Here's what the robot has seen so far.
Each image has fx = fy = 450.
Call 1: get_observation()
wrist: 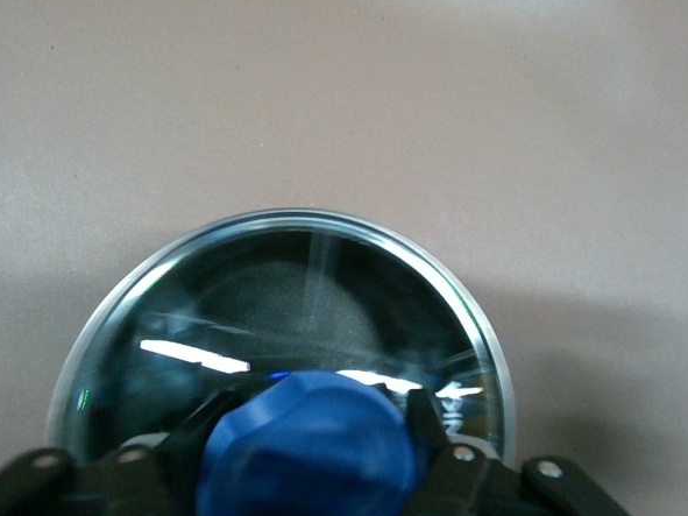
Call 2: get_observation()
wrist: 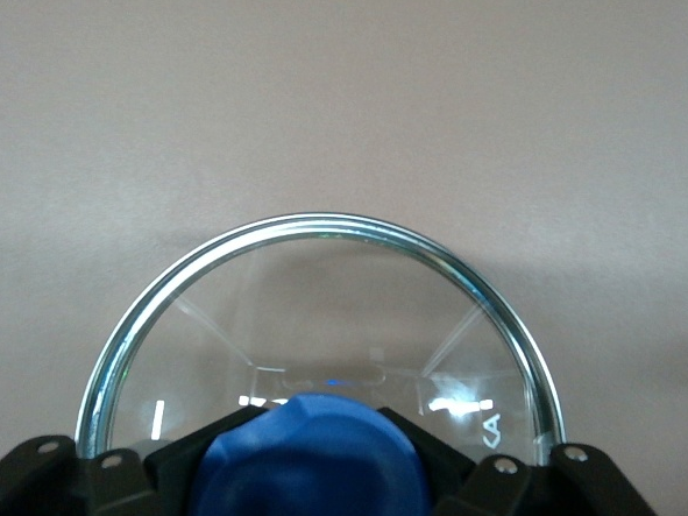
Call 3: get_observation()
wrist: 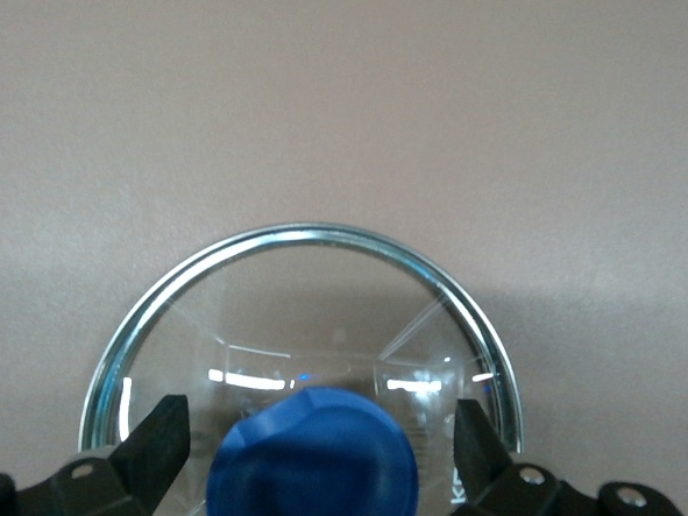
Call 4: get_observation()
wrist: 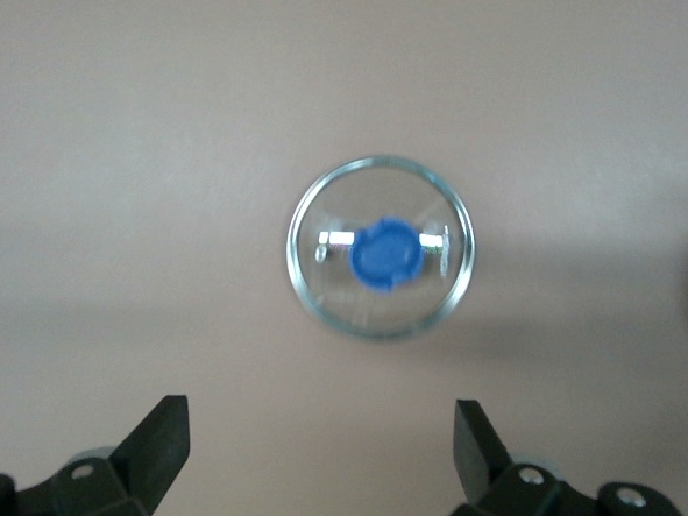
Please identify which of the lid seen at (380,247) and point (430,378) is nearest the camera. lid seen at (380,247)
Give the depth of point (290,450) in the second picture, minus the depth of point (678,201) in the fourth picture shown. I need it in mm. -306
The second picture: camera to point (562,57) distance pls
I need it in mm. 272
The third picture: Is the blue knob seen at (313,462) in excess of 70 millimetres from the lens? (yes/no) Yes
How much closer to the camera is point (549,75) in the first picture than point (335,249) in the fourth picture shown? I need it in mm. 130
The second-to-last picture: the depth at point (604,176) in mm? 208
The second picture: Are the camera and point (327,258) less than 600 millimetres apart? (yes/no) Yes
